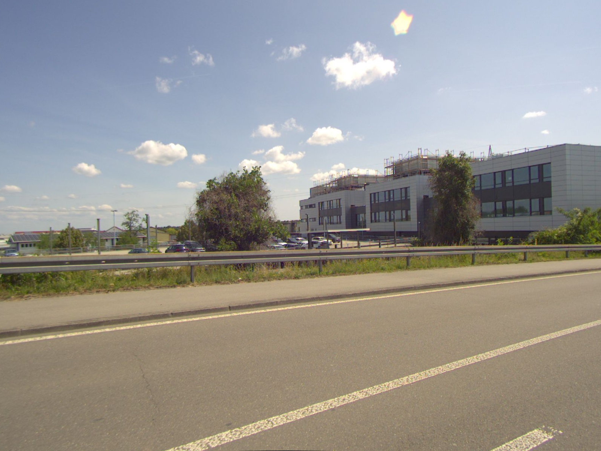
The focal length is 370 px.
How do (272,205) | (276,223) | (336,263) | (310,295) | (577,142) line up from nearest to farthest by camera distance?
1. (310,295)
2. (336,263)
3. (276,223)
4. (272,205)
5. (577,142)

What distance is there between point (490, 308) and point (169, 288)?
6.41 metres

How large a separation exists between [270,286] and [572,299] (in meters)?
6.37

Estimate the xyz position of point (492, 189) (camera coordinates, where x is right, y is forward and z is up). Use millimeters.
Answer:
(29332, 58016, 5361)

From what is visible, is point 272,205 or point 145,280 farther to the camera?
point 272,205

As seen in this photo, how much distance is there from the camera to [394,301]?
24.7 ft

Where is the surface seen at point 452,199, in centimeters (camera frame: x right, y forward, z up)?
(779, 1939, 132)

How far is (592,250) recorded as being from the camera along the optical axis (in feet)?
73.1

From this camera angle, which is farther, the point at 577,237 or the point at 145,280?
the point at 577,237

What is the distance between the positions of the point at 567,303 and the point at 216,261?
303 inches

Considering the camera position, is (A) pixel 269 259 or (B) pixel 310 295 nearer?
(B) pixel 310 295

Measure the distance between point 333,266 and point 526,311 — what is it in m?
6.01

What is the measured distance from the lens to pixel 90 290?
7.43 m

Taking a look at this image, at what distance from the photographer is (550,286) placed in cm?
990

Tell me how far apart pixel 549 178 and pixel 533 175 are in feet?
7.96

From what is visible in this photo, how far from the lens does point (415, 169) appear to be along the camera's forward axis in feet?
263

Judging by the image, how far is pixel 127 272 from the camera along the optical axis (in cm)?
880

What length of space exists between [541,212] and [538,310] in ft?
172

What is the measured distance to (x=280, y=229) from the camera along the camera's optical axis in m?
12.7

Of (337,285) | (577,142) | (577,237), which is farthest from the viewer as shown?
(577,142)

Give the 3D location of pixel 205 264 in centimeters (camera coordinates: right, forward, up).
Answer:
(-257, 984, -100)

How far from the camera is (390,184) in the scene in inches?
3161

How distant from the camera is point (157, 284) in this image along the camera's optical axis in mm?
8324
